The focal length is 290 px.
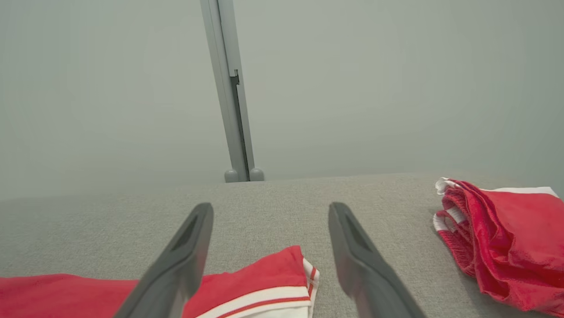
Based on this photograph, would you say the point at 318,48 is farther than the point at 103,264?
Yes

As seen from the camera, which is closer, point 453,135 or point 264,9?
point 264,9

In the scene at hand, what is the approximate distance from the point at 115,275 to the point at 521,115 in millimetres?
903

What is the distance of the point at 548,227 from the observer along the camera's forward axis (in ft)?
0.936

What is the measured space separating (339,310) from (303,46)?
1.935ft

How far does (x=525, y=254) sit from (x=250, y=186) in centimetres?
34.5

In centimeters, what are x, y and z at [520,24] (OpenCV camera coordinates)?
(50.6, -28.6, 64.5)

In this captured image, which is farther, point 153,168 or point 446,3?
point 153,168

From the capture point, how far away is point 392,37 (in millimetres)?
669

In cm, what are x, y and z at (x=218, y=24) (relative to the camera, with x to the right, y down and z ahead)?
(-15.0, -30.9, 68.0)

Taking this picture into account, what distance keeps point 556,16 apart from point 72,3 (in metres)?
1.071

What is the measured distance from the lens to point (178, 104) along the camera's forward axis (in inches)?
29.39

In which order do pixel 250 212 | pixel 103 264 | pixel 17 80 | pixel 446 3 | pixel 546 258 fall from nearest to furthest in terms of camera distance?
pixel 546 258 < pixel 103 264 < pixel 250 212 < pixel 446 3 < pixel 17 80

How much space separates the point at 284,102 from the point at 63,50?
0.567 metres

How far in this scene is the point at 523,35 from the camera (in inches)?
25.77

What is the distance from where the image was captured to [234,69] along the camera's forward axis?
2.340ft

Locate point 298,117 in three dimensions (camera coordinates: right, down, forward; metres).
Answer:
(0.039, -0.104, 0.749)

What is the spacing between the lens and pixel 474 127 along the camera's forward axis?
739 millimetres

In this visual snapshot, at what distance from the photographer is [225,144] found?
2.590 feet

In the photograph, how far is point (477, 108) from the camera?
0.720 m

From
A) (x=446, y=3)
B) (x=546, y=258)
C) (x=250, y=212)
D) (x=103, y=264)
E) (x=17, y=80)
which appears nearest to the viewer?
(x=546, y=258)

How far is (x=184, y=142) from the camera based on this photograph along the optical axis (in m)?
0.789

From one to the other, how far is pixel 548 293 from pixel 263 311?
219 mm
